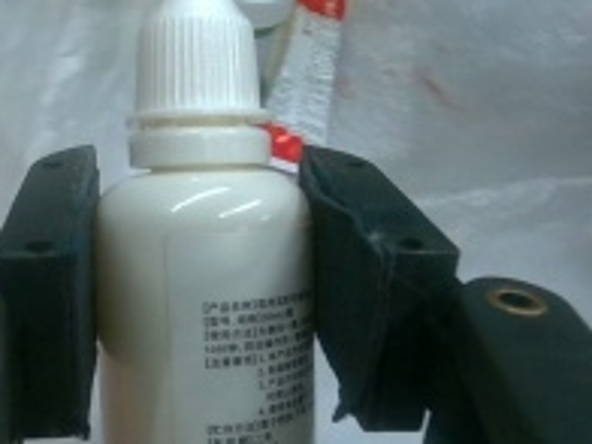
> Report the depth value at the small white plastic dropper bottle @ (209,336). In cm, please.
7.4 cm
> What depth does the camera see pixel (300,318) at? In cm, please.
8.2 cm
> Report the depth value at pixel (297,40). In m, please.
0.304 m
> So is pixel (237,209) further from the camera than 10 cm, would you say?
No
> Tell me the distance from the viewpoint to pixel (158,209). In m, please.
0.074 m
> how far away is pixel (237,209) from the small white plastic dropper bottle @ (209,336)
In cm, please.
1.5 cm
